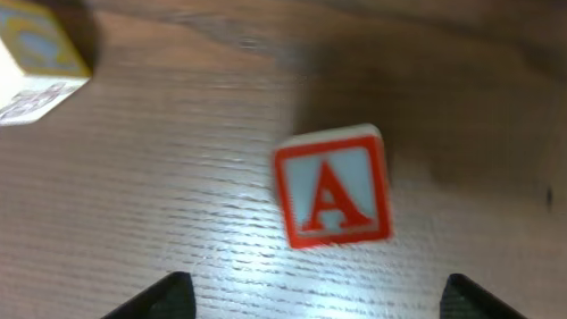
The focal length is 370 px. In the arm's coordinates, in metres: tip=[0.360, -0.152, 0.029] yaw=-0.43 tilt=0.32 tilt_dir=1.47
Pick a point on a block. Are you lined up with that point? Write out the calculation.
Block: pixel (17, 67)
Where the gripper would land: (323, 239)
Offset right in the picture ≈ -0.088 m
Offset up in the picture ≈ 0.058 m
Picture right, in the arm's axes = (cos(yaw), sin(yaw)) = (cos(-0.43), sin(-0.43)) = (0.909, -0.417)
Picture up, in the arm's axes = (-sin(yaw), cos(yaw)) = (0.417, 0.909)
Move = offset right * picture right + offset up * picture up = -0.088 * (0.909, -0.417) + 0.058 * (0.417, 0.909) = (-0.056, 0.089) m
Target = tip + move = (0.360, -0.152) + (-0.056, 0.089) = (0.304, -0.063) m
Length of the move = sqrt((-0.056)^2 + 0.089^2) = 0.105 m
Lined up (within 0.02 m)? 0.105 >= 0.02, so no
